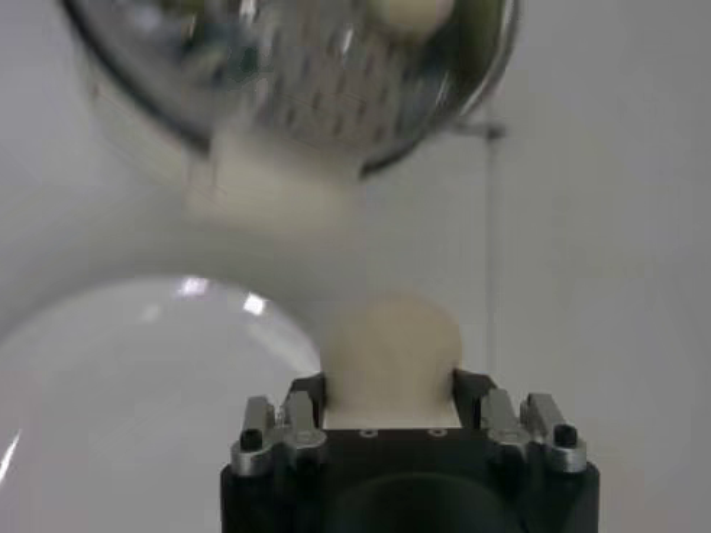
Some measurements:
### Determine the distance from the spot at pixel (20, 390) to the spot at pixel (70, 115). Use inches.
8.7 in

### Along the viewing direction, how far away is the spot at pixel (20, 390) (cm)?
35.6 cm

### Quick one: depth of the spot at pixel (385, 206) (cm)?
52.7 cm

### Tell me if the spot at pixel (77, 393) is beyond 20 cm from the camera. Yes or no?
Yes

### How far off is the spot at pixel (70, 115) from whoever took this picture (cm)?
40.2 cm

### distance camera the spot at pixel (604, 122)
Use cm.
65.8 cm

